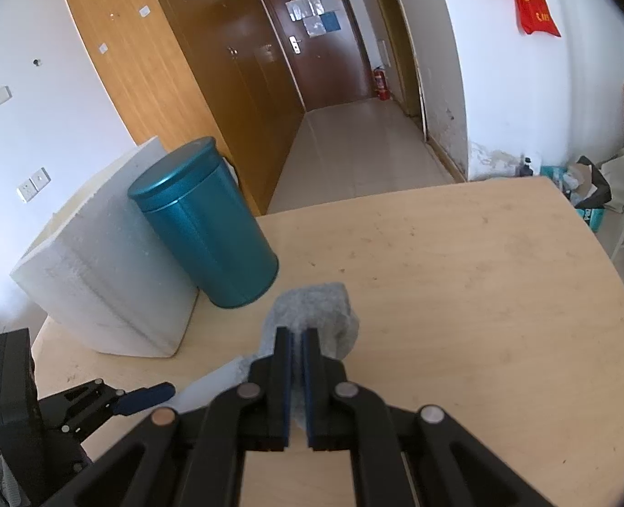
the spot at pixel (x=279, y=270) or the spot at pixel (x=450, y=248) in front ... The spot at pixel (x=450, y=248)
camera depth of the spot at pixel (x=364, y=419) ... 0.06 metres
the spot at pixel (x=480, y=162) camera range ... 1.25 metres
the spot at pixel (x=328, y=143) depth from viewpoint ... 2.50 metres
